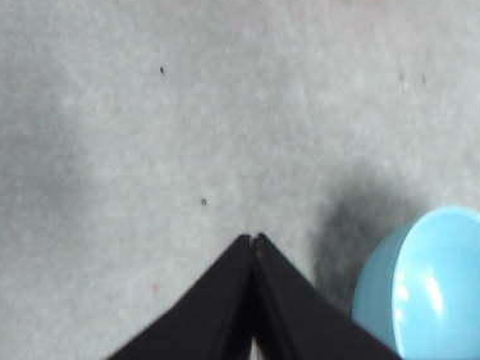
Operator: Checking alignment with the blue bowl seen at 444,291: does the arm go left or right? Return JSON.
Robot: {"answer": "right"}
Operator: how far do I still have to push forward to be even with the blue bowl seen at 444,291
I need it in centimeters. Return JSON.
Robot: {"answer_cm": 18.8}
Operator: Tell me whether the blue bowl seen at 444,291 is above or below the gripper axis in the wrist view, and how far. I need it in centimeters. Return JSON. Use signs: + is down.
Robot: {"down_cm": 14.4}
